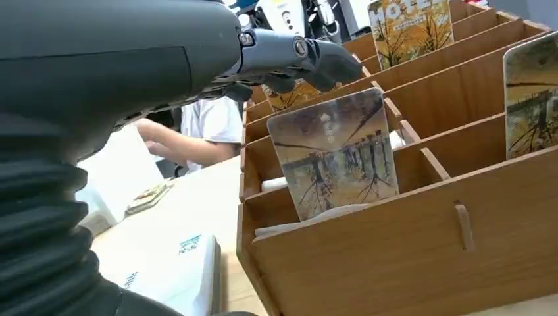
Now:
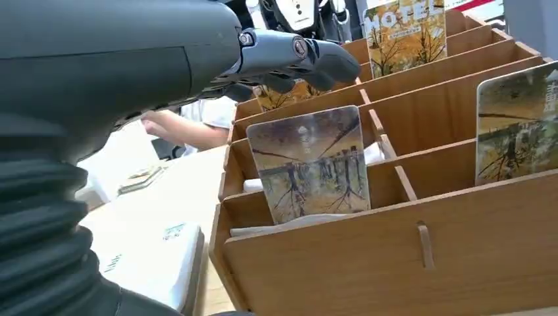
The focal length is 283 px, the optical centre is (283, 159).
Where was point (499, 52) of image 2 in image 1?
[508, 32]
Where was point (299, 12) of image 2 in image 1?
[290, 27]
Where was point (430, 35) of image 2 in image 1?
[435, 23]
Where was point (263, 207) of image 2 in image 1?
[287, 204]
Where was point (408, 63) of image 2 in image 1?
[416, 53]
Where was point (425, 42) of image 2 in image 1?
[431, 30]
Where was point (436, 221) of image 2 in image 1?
[473, 199]
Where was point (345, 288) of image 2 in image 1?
[381, 280]
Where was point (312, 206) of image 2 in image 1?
[339, 198]
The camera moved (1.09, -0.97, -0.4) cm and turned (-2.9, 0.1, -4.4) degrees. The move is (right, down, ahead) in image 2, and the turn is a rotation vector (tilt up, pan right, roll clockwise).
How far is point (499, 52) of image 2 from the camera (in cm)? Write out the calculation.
Match in image 1: (508, 32)
Lens distortion: small
With the camera's turn undone = (508, 32) rotated by (2.9, -0.1, 4.4) degrees = (522, 33)
Parallax in x = 522 - 499 = 23 px
Pixels from centre = 522 - 283 = 239 px
Depth = (focal length * move right - pixels from centre * move ahead) / parallax = (283 * 1.09 - 239 * (-0.4)) / 23 = (308.47 - (-95.6)) / 23 = 404.07 / 23 = 17.6 cm
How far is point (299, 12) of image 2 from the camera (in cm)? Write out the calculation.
Match in image 1: (290, 27)
Lens distortion: small
With the camera's turn undone = (290, 27) rotated by (2.9, -0.1, 4.4) degrees = (301, 10)
Parallax in x = 301 - 299 = 2 px, too small to triangulate
Estimated depth ≈ 209.4 cm
